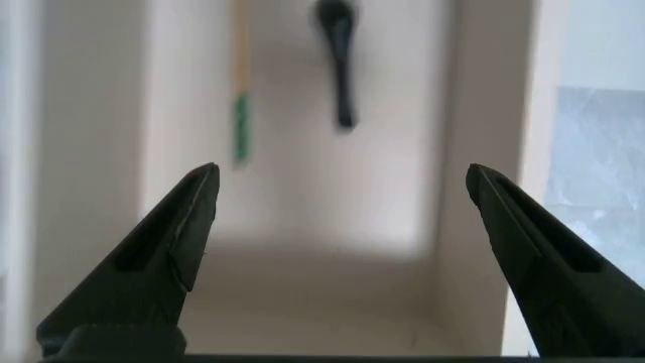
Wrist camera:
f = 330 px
> Taking depth into account, what's the distance between pixel (259,133) and pixel (362,64)?
~14 cm
> 20 cm: is pixel (334,297) farther than that from the camera? Answer yes or no.
yes
> distance from camera to pixel (362,182)?
The depth is 38 cm.
> Can you tell how far pixel (362,64) is from the camera?
Pixel (362,64) sits about 36 cm away.
